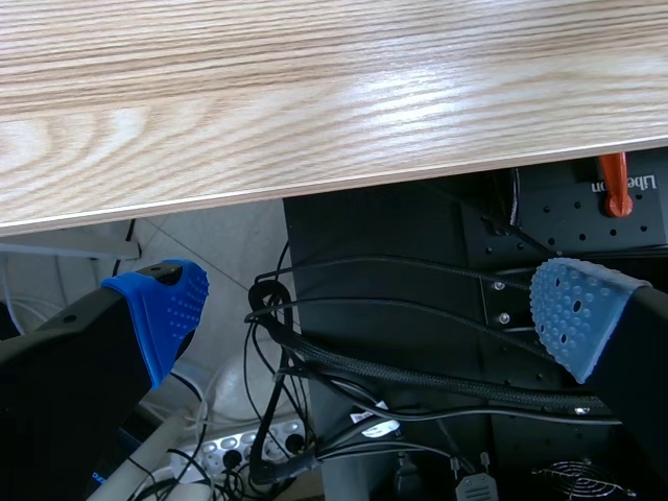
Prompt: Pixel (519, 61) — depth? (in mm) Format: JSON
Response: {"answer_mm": 147}

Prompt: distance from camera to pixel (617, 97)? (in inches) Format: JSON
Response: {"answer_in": 5.9}

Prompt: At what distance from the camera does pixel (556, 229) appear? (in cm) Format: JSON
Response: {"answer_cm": 37.5}

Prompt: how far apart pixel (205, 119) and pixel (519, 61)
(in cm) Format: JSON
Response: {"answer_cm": 11.4}

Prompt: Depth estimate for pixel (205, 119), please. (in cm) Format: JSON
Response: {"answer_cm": 14.0}

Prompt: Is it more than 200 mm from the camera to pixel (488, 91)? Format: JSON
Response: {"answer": false}

